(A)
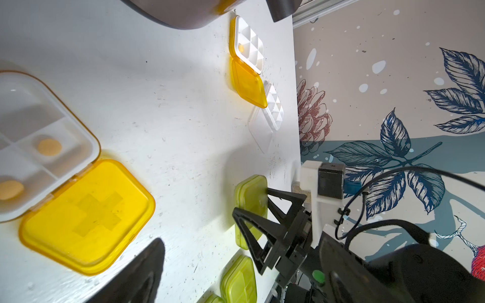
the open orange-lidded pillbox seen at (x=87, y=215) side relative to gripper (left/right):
left
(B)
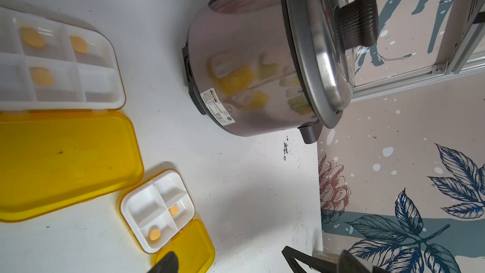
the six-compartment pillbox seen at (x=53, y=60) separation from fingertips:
7.8 inches
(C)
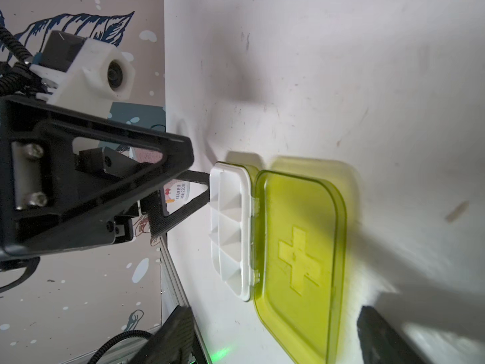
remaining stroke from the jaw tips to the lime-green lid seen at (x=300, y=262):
1.4 inches
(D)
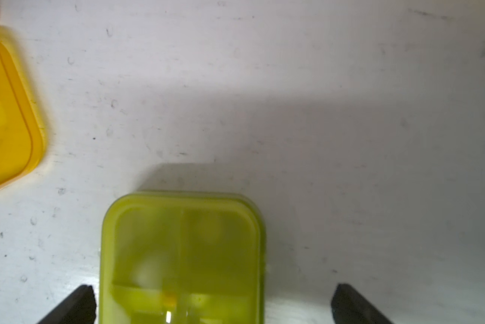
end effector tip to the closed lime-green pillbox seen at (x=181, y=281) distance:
0.7 inches
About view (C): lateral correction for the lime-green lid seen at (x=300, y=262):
right
